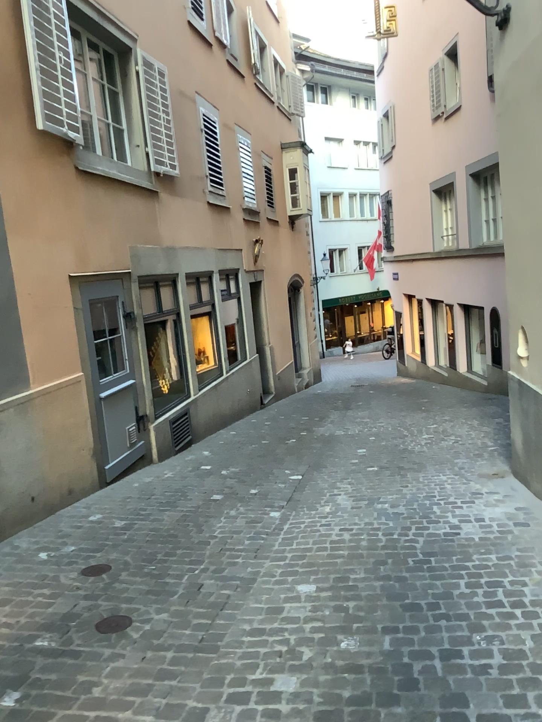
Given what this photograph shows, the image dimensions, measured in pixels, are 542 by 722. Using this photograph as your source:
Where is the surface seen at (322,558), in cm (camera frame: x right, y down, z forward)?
(31, 123, 360)

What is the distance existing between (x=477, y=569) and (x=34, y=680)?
7.27 feet

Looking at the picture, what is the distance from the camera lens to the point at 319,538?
3957 mm

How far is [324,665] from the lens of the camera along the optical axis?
8.00ft

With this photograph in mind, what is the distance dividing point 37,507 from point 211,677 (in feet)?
8.73

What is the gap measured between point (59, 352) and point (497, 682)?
3923 millimetres

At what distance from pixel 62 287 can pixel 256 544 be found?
2617 millimetres

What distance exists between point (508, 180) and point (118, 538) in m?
3.83

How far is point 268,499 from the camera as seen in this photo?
4969mm

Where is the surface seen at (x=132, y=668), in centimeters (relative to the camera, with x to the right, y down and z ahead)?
(-58, 134, 255)

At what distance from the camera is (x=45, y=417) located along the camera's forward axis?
4754 mm

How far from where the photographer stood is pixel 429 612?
279 centimetres

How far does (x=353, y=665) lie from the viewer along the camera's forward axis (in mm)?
2416

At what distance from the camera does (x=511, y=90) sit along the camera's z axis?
13.5 feet

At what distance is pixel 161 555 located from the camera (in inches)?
152

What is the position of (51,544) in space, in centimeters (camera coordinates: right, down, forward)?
(-151, 132, 412)

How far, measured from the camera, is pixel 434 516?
4137 mm
